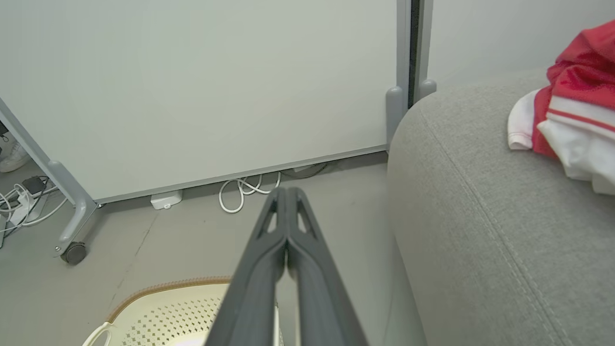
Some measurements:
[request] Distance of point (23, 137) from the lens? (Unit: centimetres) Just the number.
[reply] 70.0
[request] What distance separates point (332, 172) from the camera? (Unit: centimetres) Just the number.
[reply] 87.8
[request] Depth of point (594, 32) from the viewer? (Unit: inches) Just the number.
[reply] 8.7
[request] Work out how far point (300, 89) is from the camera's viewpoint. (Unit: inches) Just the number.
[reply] 27.2
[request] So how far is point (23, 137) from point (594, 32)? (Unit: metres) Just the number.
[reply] 1.096
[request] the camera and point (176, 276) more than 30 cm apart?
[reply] Yes
